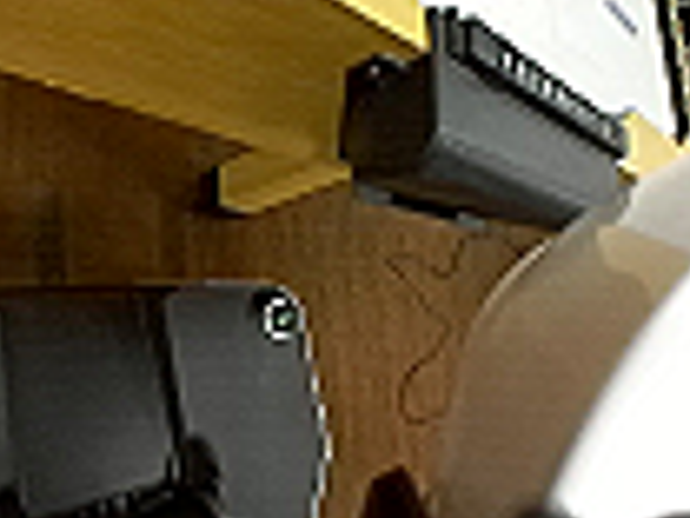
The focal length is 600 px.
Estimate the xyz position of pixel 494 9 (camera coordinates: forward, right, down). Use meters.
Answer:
(0.384, 0.096, -0.161)

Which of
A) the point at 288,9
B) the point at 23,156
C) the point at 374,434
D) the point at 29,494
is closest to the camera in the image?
the point at 288,9

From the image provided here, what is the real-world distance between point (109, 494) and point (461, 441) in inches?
25.48

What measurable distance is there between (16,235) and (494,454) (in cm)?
91.9

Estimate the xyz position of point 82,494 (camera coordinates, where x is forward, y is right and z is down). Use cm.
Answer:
(63.7, -27.5, 24.8)

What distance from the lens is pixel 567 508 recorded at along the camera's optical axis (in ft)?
0.290

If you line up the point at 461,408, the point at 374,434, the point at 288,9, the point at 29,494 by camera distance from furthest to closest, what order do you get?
the point at 374,434 > the point at 29,494 > the point at 288,9 > the point at 461,408

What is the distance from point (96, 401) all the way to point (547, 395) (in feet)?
2.210

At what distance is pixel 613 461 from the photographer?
0.093 metres

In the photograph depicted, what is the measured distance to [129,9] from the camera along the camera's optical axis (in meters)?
0.207

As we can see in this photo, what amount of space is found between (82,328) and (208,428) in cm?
19.1

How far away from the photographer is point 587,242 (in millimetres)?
118

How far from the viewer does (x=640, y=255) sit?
0.335 ft

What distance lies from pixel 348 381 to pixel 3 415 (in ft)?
2.720

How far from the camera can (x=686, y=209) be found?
105 millimetres

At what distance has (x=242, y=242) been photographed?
116.8 cm

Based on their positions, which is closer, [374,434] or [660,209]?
[660,209]

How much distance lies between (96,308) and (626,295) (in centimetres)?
71.0

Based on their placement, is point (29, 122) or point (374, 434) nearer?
point (29, 122)

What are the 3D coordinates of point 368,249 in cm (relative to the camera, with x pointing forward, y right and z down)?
(145.0, 5.6, -2.4)

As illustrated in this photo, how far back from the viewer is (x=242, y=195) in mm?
1066

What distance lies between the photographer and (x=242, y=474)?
2.491 feet

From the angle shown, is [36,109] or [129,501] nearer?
[129,501]
